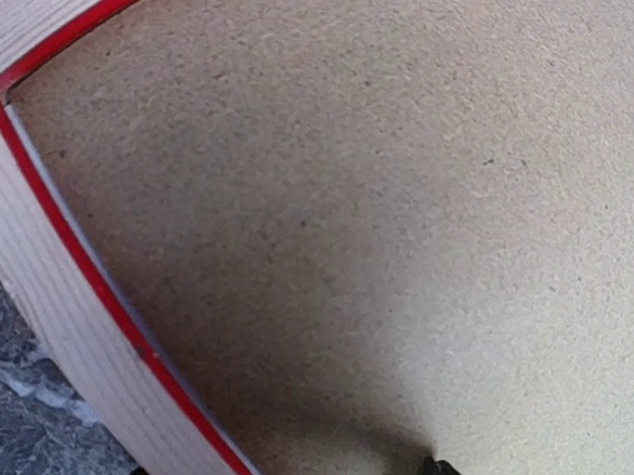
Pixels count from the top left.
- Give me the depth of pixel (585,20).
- Pixel (585,20) sits 8.9 centimetres from the camera.
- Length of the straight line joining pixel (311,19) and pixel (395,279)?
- The distance separating pixel (311,19) and pixel (395,279) is roughly 5.7 centimetres.
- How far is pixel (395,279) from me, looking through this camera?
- The distance from the camera to pixel (395,279) is 9.1 centimetres.
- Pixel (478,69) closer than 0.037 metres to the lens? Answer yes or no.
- No.
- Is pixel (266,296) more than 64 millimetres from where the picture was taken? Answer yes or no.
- Yes.
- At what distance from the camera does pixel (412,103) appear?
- Pixel (412,103) is at a depth of 8.6 centimetres.
